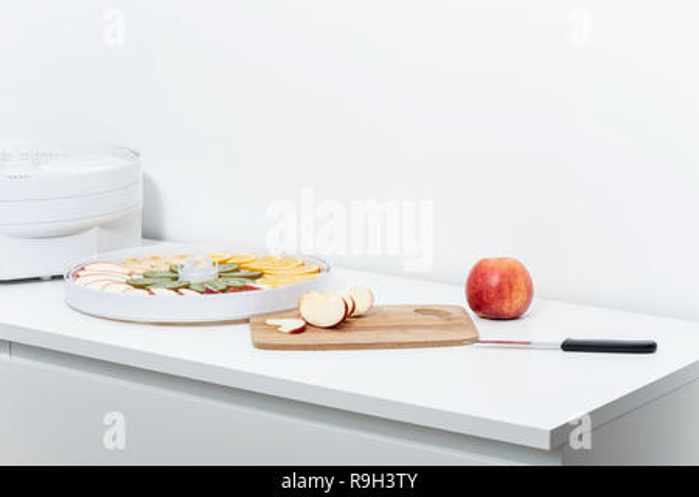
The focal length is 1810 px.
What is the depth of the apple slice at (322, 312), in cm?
220.7
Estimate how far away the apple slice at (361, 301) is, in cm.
225.6
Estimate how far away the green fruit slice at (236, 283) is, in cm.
233.9
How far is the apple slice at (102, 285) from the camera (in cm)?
234.1
